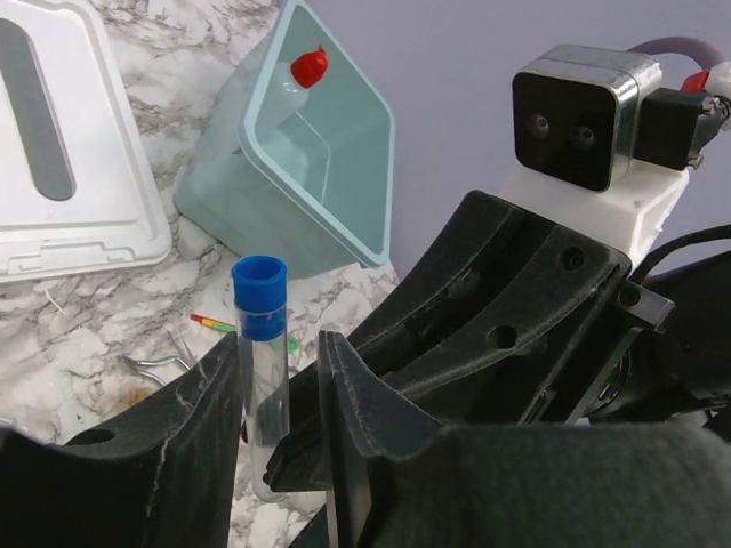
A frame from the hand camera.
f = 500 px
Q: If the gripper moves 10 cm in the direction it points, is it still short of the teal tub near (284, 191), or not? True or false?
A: True
